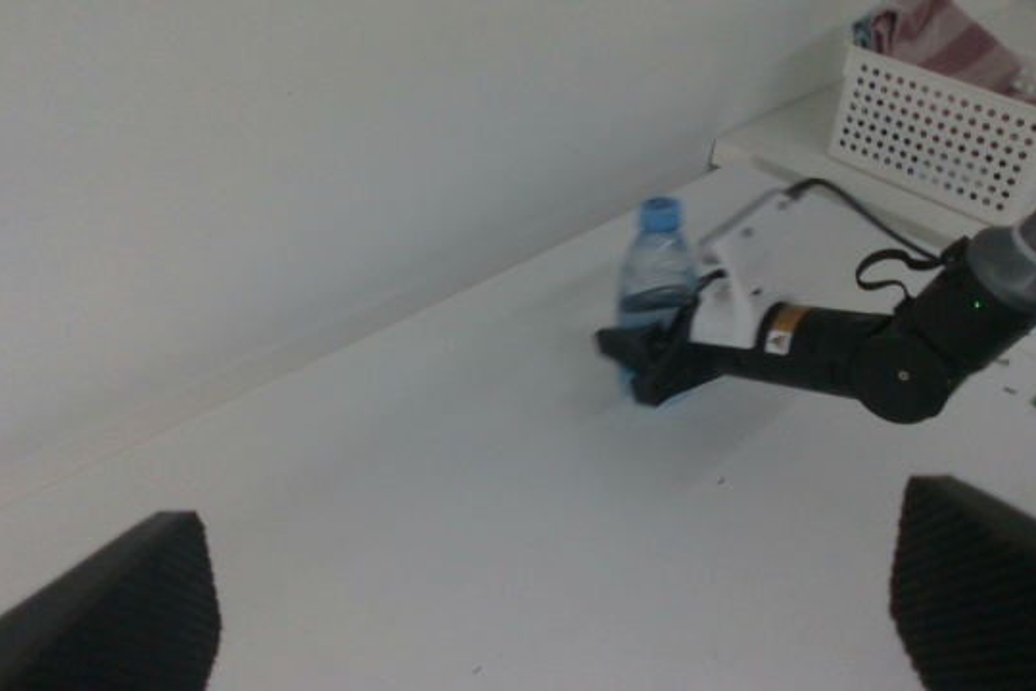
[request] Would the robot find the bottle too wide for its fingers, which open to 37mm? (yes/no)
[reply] yes
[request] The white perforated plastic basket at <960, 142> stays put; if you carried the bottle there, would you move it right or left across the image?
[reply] right
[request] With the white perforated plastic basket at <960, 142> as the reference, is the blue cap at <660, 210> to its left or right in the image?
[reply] left
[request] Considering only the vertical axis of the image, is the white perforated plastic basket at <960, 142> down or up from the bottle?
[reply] up
